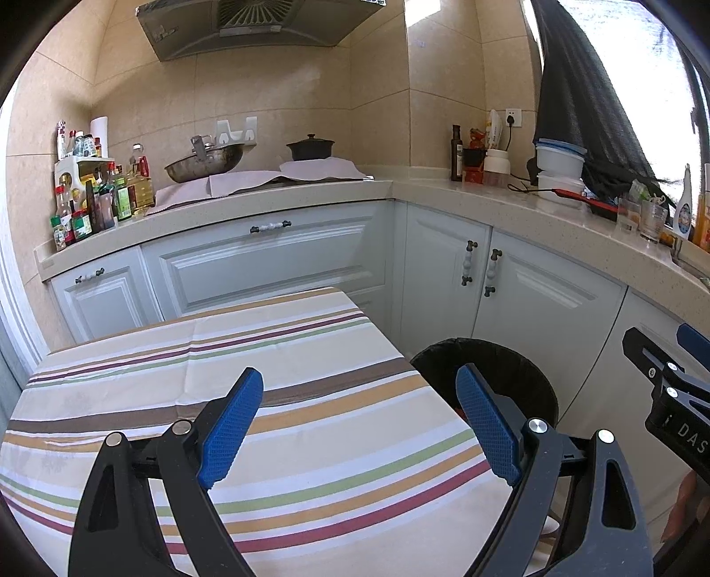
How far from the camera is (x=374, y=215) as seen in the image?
866mm

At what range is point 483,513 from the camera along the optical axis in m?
0.159

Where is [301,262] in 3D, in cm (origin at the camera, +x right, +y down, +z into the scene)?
(-17.7, -10.8, 82.7)

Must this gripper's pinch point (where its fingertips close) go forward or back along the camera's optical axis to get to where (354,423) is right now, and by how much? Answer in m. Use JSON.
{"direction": "forward", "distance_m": 0.133}

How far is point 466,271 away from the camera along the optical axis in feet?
2.092

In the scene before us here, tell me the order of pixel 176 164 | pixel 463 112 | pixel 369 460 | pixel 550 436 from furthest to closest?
pixel 463 112
pixel 176 164
pixel 369 460
pixel 550 436

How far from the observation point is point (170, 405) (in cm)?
26.3

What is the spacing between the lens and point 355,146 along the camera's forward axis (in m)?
1.219

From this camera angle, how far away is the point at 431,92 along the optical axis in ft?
2.633

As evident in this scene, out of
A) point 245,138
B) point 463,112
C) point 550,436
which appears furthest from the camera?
point 245,138

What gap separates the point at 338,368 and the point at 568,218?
492 mm

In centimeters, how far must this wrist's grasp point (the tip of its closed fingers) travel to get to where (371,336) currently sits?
27.1

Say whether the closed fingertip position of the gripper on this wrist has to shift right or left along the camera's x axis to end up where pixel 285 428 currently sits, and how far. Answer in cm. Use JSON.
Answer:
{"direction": "left", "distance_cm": 7.6}

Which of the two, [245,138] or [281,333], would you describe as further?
[245,138]

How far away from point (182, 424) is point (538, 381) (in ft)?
1.669

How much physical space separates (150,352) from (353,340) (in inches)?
13.68

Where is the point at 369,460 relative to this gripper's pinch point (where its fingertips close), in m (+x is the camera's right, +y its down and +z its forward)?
(0.010, 0.118, 0.092)

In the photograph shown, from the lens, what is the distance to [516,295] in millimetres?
541

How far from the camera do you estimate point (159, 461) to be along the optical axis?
0.169 feet

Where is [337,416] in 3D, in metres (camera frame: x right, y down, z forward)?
(-0.023, 0.127, 0.272)

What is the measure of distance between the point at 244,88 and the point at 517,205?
1.227 m

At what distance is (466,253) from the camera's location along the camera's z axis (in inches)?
24.17

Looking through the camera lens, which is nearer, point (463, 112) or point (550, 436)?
point (550, 436)

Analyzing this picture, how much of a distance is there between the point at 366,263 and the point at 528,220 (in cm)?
58.4

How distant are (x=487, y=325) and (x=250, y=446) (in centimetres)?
60.6

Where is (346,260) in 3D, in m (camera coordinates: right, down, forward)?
(-0.042, -0.123, 0.895)

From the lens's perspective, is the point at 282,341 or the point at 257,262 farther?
the point at 257,262
